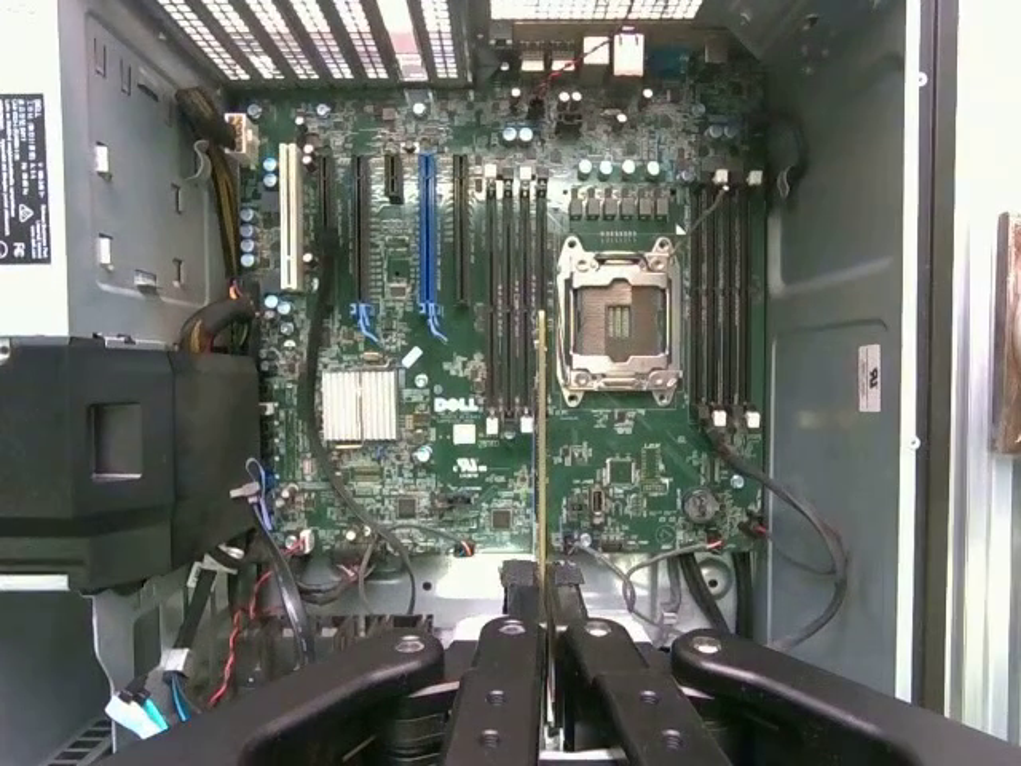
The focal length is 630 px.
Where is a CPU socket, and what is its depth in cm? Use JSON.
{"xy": [618, 296], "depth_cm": 38.6}
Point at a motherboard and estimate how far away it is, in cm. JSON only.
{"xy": [516, 386], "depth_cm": 38.7}
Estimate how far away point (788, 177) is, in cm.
36.1
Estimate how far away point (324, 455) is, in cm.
38.7
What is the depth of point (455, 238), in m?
0.38
